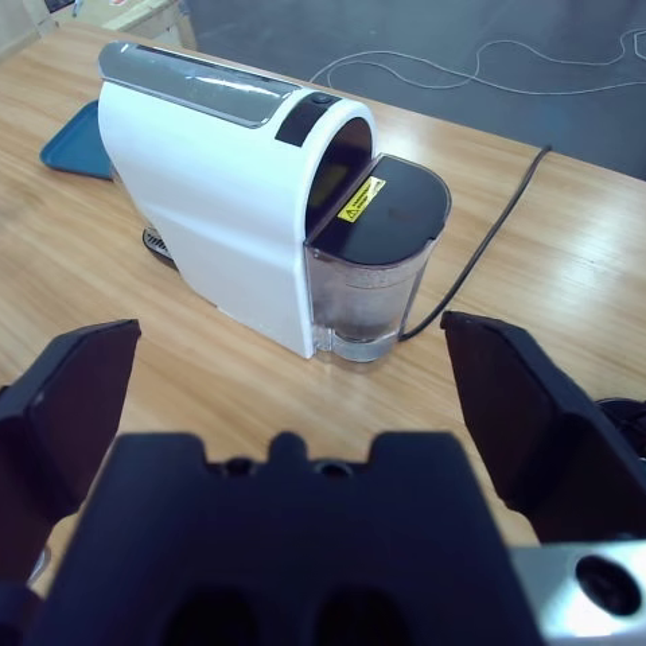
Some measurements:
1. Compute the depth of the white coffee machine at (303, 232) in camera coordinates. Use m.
0.258 metres
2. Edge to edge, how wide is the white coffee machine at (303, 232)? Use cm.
26.2 centimetres
